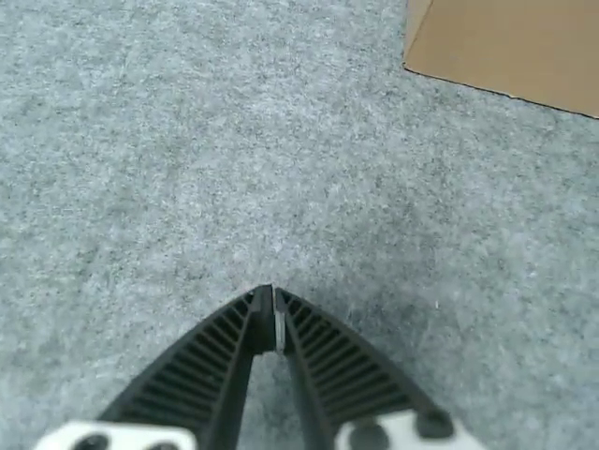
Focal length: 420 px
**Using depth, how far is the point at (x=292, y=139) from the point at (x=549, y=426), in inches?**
Roughly 6.7 inches.

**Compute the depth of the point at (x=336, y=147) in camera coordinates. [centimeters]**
Roughly 21.7 centimeters.

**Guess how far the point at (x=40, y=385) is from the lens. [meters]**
Roughly 0.153 meters.

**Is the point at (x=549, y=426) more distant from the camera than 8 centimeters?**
Yep.

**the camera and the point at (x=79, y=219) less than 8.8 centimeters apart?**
Nope.

